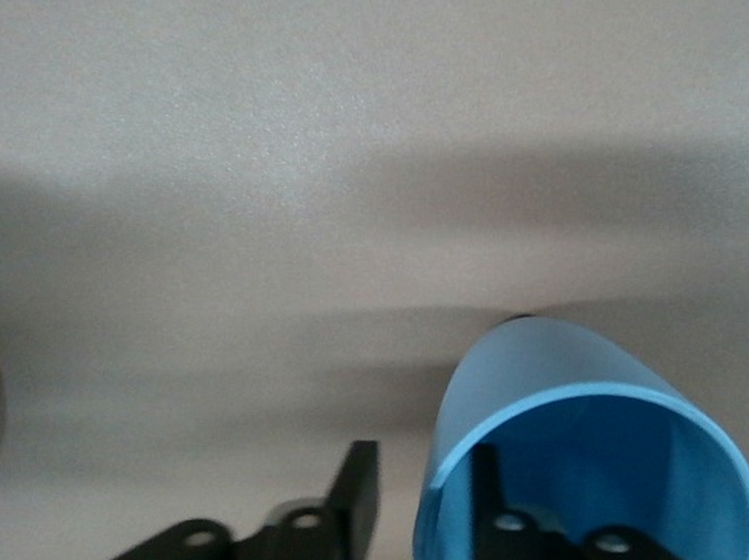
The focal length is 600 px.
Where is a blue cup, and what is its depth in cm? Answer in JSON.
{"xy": [602, 446], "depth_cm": 21.5}
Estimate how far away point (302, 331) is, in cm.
22.9
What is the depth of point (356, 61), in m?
0.211
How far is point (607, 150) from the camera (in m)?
0.217
